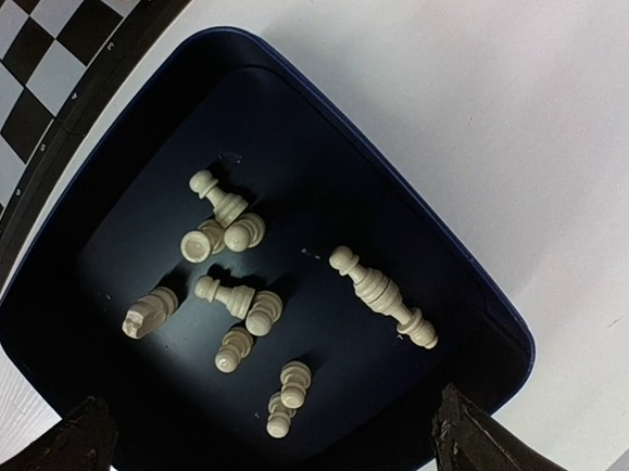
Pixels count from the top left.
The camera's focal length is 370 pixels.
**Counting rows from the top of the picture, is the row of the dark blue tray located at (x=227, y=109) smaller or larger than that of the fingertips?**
The row number is smaller for the dark blue tray located at (x=227, y=109).

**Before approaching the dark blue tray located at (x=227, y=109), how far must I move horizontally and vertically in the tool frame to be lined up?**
The gripper should go 2.0 centimeters left and 6.6 centimeters up.

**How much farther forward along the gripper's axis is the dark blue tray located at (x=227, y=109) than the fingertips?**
Around 12.0 centimeters to go.

